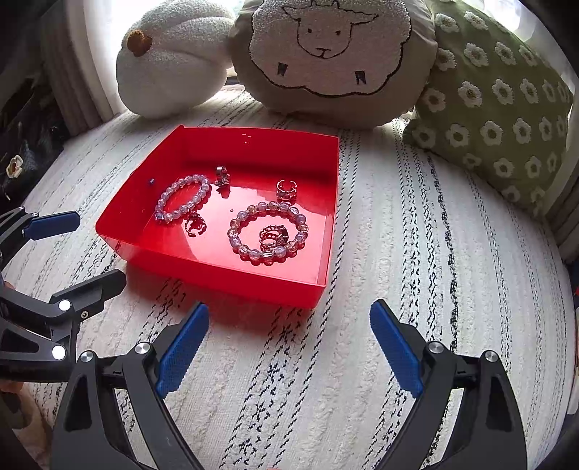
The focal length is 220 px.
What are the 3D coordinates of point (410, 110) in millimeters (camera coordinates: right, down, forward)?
(223, -237, 307)

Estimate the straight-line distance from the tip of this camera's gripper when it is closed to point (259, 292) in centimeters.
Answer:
3.6

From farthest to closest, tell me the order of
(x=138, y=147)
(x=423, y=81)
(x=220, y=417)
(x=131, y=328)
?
(x=138, y=147) → (x=423, y=81) → (x=131, y=328) → (x=220, y=417)

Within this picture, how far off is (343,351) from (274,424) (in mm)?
78

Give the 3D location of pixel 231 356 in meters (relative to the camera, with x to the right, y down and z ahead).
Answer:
(-0.043, 0.088, 0.149)

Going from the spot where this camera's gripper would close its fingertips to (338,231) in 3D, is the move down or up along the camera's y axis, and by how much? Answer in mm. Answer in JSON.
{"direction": "up", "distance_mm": 45}

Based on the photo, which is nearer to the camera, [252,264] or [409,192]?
[252,264]

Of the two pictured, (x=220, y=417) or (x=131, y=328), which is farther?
(x=131, y=328)

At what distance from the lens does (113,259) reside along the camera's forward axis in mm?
191

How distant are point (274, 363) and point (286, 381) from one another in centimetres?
1.7

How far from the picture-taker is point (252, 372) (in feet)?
0.470

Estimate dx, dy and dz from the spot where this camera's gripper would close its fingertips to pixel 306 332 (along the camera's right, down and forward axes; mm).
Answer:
(14, 35, 33)

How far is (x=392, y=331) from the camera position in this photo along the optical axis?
7.9cm

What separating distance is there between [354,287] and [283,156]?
167 mm

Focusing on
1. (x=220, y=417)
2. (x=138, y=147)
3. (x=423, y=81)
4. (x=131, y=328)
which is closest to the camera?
(x=220, y=417)

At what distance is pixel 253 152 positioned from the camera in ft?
0.833

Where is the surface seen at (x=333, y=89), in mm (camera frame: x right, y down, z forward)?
(68, -225, 271)

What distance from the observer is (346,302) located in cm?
17.6

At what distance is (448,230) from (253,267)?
0.761ft

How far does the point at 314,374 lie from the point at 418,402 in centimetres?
11.7

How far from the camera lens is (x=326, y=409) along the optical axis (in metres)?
0.127

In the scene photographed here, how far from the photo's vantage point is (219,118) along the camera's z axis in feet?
1.189

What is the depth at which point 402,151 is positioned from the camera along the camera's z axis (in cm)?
31.3

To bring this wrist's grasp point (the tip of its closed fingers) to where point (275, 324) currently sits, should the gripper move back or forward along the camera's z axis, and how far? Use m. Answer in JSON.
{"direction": "forward", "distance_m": 0.036}

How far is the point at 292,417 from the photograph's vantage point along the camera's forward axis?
0.405 ft

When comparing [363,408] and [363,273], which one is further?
[363,273]

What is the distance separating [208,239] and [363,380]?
7.24 inches
